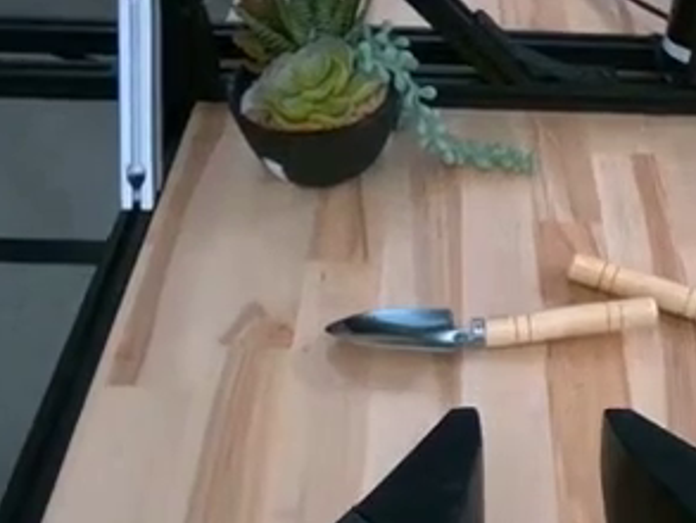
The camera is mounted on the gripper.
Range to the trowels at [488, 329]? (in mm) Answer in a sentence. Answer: From where the picture was taken, the trowels at [488, 329] is about 399 mm away.
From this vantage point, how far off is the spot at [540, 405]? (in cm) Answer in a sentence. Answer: Seen from the camera, the spot at [540, 405] lies at a depth of 37.6 cm.
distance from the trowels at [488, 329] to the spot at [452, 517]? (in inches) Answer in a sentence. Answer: Measured in 3D, the distance from the trowels at [488, 329] to the spot at [452, 517] is 13.1 in.
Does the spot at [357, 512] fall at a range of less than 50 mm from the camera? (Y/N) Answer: N
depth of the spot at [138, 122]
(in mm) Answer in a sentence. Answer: The estimated depth of the spot at [138, 122] from the camera is 499 mm.
